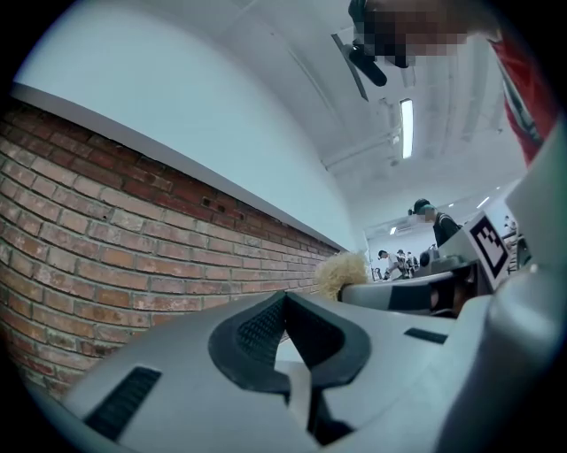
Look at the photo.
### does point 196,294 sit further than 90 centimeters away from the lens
No.

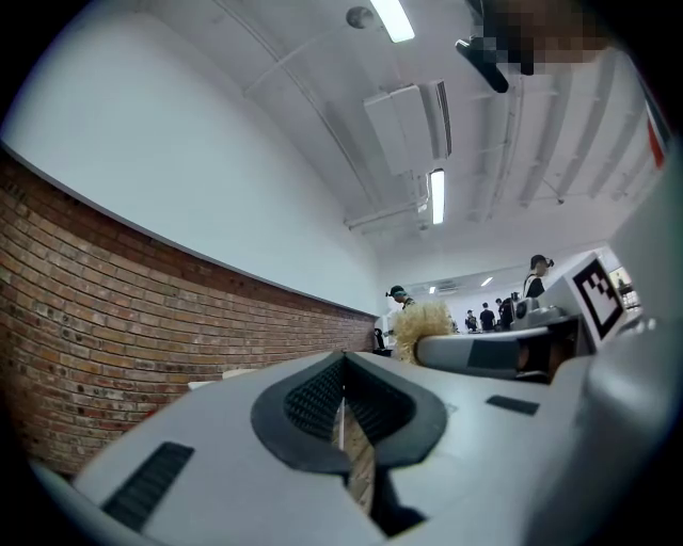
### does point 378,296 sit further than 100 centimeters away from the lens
Yes.

